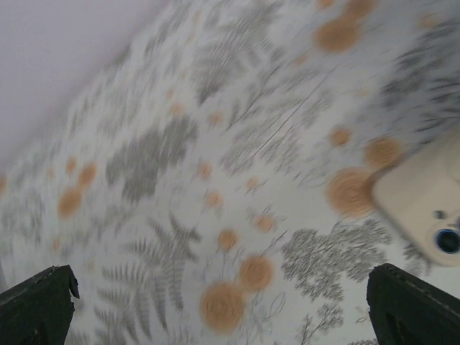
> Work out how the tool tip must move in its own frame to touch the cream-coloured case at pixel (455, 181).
right: 0.177 m, then down: 0.032 m, then forward: 0.136 m
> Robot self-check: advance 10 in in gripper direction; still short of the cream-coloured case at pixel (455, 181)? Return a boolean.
false
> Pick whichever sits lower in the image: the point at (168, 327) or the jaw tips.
the point at (168, 327)
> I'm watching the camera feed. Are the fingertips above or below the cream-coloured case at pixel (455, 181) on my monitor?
below
